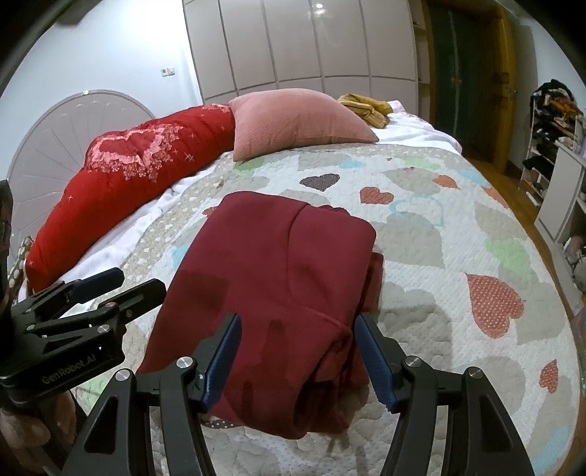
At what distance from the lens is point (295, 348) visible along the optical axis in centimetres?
14.1

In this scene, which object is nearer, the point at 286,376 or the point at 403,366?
the point at 403,366

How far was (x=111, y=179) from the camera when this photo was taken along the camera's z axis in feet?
1.28

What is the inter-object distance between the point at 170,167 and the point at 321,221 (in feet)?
1.68

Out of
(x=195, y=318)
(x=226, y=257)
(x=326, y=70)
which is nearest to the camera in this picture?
(x=195, y=318)

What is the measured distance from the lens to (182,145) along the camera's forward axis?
1.776 ft

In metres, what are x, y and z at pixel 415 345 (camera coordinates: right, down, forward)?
(0.111, 0.080, 0.176)

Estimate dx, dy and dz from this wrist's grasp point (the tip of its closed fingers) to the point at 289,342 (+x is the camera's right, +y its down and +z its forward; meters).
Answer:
(-0.004, 0.020, 0.017)

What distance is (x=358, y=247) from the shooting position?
195 millimetres

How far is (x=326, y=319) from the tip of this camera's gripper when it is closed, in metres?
0.03

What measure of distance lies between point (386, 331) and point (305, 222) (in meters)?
0.13

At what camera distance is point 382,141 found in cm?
58.0

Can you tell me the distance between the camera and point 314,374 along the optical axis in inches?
5.18

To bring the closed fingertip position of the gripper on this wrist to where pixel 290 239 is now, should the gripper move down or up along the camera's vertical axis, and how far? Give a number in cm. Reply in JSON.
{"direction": "up", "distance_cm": 5.5}

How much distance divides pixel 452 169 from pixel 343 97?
0.58 m

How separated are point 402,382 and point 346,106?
3.018 feet

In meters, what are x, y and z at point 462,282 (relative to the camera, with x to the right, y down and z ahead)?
(0.197, 0.028, 0.211)

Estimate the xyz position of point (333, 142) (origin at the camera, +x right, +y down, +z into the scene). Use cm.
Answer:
(10.9, -32.7, 57.1)

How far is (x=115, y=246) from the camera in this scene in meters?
0.37

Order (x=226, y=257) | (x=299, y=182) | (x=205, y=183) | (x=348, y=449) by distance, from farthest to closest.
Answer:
(x=205, y=183) > (x=299, y=182) > (x=226, y=257) > (x=348, y=449)

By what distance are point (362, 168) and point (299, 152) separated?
17.4 cm

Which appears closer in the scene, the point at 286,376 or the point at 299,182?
the point at 286,376

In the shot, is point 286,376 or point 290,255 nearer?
point 286,376

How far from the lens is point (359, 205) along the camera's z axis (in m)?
0.35

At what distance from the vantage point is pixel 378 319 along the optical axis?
20.5cm

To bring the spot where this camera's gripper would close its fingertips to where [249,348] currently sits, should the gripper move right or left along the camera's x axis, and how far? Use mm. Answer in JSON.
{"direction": "left", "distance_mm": 33}

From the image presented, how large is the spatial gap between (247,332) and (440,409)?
175mm
